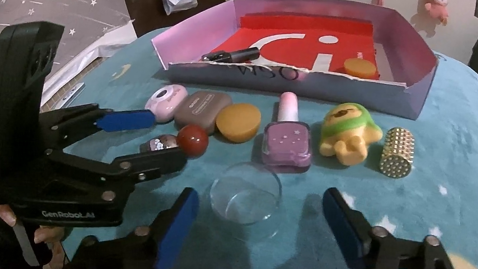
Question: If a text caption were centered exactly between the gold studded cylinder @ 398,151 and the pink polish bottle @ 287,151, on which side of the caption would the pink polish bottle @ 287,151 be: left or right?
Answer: left

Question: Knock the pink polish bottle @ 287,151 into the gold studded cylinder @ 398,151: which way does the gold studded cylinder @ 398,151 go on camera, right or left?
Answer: right

